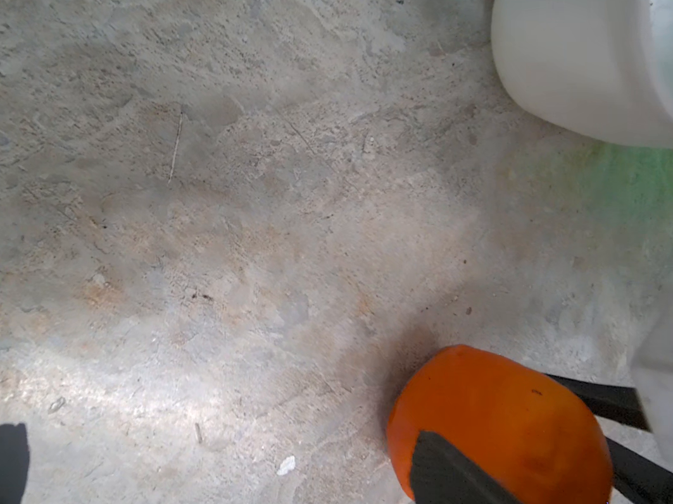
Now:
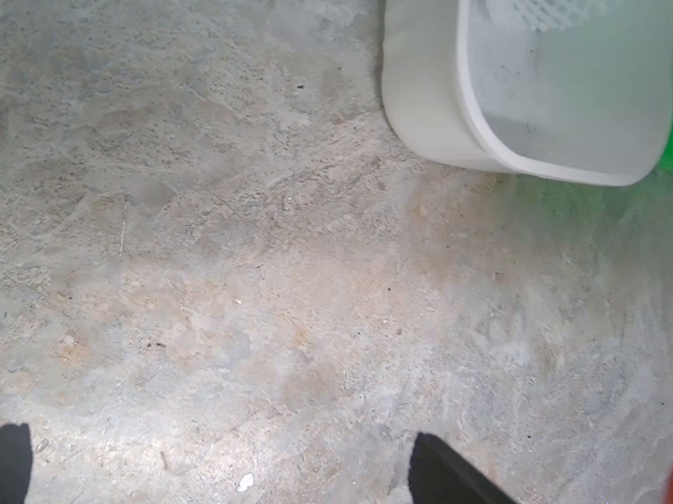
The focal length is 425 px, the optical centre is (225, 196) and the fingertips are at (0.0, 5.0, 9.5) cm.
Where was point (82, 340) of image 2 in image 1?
[115, 281]
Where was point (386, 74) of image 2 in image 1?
[500, 0]
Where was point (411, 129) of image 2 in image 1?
[525, 71]
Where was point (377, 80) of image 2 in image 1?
[486, 8]
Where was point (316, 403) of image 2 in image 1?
[372, 383]
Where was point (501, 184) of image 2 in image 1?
[595, 157]
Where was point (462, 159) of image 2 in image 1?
[583, 113]
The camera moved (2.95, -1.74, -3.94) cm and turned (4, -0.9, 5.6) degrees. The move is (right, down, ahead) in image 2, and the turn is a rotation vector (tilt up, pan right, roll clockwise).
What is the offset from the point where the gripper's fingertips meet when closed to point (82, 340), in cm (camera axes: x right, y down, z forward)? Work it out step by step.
Same point in image 1: (115, 281)
Lens distortion: small
Without the rotation = (115, 281) rotated by (-4, 0.9, -5.6) degrees = (131, 322)
Disparity in x = 131 - 82 = 49 px
Pixels from centre = 131 - 225 = -94 px
Depth = (focal length * move right - pixels from centre * move ahead) / disparity = (425 * 2.95 - (-94) * (-3.94)) / 49 = (1253.75 - 370.36) / 49 = 883.39 / 49 = 18.0 cm
Right of the camera ≈ -6.0 cm
Down from the camera ≈ 5.7 cm
Offset = (right, down, depth) - fingertips = (-6.0, 5.7, 18.0) - (0.0, 5.0, 9.5) = (-6.0, 0.7, 8.5) cm
Between the fingers? no
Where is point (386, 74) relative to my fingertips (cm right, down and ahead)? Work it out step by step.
Same point in image 1: (500, 0)
Lens distortion: small
Without the rotation = (500, 0) rotated by (-4, 0.9, -5.6) degrees = (482, 8)
Disparity in x = 482 - 386 = 96 px
Pixels from centre = 482 - 225 = 257 px
Depth = (focal length * move right - pixels from centre * move ahead) / disparity = (425 * 2.95 - 257 * (-3.94)) / 96 = (1253.75 - (-1012.58)) / 96 = 2266.33 / 96 = 23.6 cm
Right of the camera ≈ 8.9 cm
Down from the camera ≈ -6.4 cm
Offset = (right, down, depth) - fingertips = (8.9, -6.4, 23.6) - (0.0, 5.0, 9.5) = (8.9, -11.4, 14.1) cm
Between the fingers? no
